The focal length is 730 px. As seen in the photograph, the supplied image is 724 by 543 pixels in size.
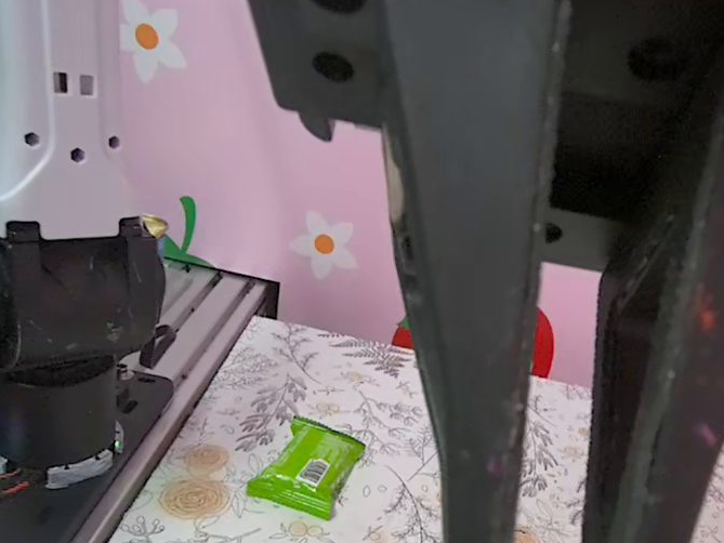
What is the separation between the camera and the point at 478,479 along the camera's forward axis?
79mm

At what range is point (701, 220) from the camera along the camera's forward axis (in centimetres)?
7.7

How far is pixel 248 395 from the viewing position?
1.910ft

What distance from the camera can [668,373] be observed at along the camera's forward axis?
0.077m

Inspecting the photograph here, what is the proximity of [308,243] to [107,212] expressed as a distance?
34.7cm

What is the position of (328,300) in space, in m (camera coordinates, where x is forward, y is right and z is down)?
(0.767, -0.026, 0.031)

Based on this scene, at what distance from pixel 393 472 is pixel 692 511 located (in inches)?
17.91

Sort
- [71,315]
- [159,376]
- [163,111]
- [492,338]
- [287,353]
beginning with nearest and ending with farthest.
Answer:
[492,338] → [71,315] → [159,376] → [287,353] → [163,111]

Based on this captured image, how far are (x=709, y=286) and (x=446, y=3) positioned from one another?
0.040 meters

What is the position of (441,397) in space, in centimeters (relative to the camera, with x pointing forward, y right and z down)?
(8.2, 0.9, 1.3)

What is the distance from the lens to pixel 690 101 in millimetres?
93

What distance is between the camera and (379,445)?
1.785ft

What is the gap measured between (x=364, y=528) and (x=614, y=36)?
413 mm

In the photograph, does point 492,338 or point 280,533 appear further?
point 280,533

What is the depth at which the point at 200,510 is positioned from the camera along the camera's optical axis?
46.2 cm

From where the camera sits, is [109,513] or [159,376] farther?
[159,376]

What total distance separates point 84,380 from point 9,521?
7.8cm

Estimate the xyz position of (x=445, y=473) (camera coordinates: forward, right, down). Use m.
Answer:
(0.081, 0.010, 0.022)

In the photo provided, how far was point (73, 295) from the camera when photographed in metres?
0.412

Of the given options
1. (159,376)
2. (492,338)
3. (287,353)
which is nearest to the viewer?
(492,338)

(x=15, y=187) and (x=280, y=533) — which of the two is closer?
(x=15, y=187)

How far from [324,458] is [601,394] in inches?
15.79

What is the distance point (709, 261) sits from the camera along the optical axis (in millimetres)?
77
